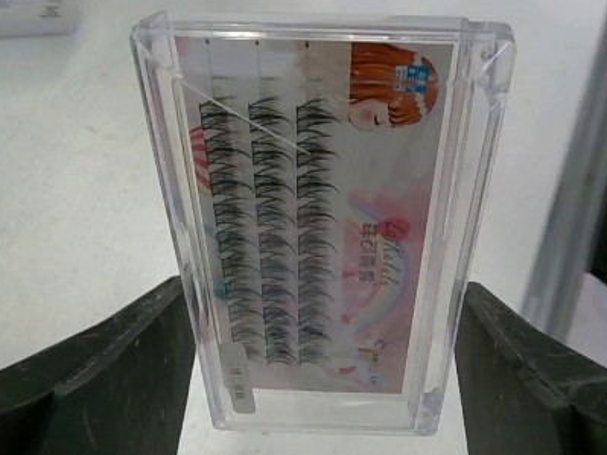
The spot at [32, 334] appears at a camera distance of 27.9 cm.
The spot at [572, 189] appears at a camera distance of 45.7 cm.
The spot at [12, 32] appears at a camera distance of 29.8 cm.
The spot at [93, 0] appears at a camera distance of 32.5 cm.
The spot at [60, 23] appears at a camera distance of 30.1 cm.
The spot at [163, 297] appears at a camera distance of 13.1 cm.
